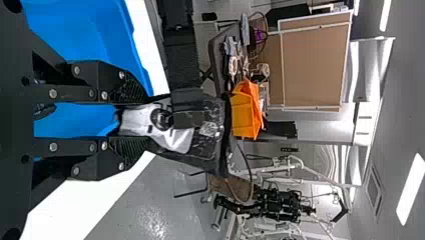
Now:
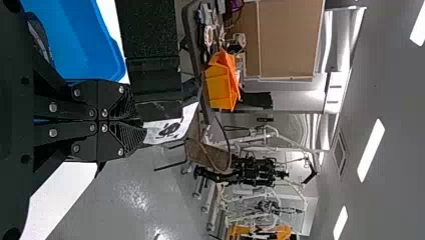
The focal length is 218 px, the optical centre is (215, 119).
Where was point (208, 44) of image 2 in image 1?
[233, 73]
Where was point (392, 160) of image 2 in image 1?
out of view
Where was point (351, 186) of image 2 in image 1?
[390, 229]
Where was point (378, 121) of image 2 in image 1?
[417, 156]
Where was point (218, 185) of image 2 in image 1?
[238, 217]
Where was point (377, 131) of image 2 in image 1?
[417, 167]
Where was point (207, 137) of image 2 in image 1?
[229, 165]
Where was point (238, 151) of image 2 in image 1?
[260, 181]
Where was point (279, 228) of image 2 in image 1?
out of view
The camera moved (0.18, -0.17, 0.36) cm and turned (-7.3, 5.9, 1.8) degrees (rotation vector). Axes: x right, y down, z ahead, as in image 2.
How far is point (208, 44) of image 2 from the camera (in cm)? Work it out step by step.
Same point in image 1: (233, 73)
Lens distortion: small
With the camera's turn undone = (233, 73) rotated by (7.3, -5.9, -1.8) degrees = (209, 43)
Parallax in x = 209 − 208 = 1 px, too small to triangulate
Estimated depth ≈ 130.8 cm
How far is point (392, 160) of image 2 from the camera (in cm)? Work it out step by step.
Same point in image 1: out of view, so can't triangulate
Estimated depth ≈ 296.0 cm
